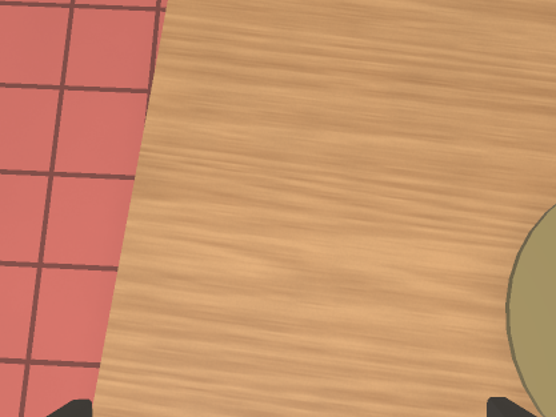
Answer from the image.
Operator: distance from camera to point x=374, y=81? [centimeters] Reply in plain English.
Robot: It's roughly 21.4cm from the lens.
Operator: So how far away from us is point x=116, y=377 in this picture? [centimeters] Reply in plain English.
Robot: Point x=116, y=377 sits about 20.1cm away.
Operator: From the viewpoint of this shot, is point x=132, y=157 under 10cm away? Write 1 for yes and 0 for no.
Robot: 0
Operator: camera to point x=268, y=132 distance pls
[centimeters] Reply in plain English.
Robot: Roughly 21.3cm from the viewpoint.
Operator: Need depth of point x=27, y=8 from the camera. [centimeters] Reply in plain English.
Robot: Maybe 22.6cm.
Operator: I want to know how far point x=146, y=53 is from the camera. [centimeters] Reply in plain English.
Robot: Close to 22.1cm.
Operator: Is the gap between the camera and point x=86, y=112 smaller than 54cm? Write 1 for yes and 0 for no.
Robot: 1
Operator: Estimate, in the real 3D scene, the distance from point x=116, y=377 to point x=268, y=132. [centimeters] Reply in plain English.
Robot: roughly 9.6cm
